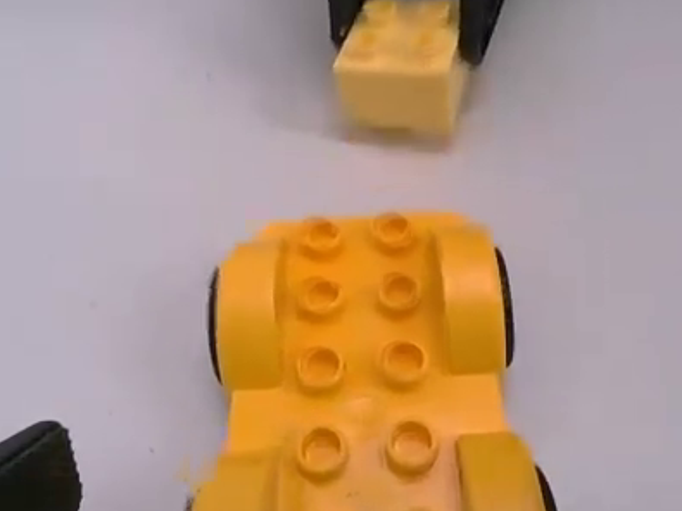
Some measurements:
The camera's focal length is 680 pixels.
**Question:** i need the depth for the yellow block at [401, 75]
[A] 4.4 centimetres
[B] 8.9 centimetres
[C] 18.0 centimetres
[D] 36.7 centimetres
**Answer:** [C]

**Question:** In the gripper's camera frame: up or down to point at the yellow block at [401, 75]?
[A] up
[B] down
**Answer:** [A]

